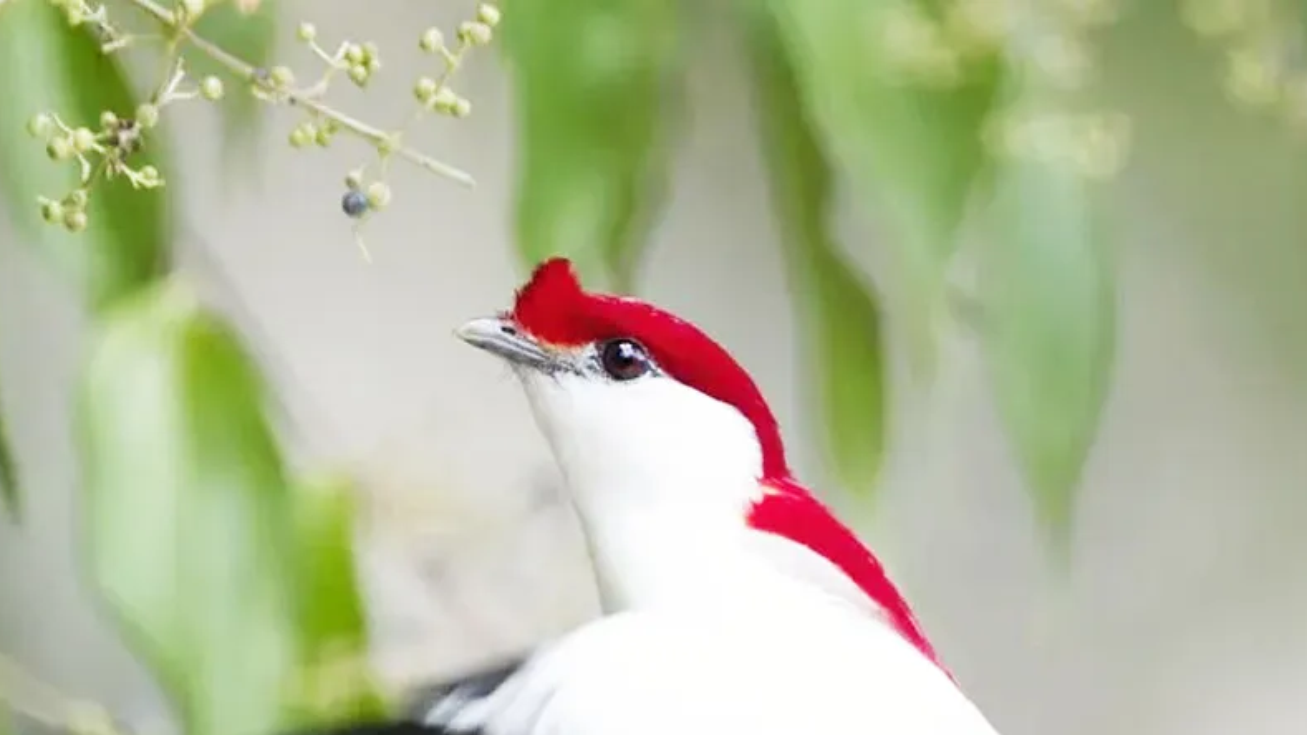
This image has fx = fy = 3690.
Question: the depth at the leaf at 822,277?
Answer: 18.2 inches

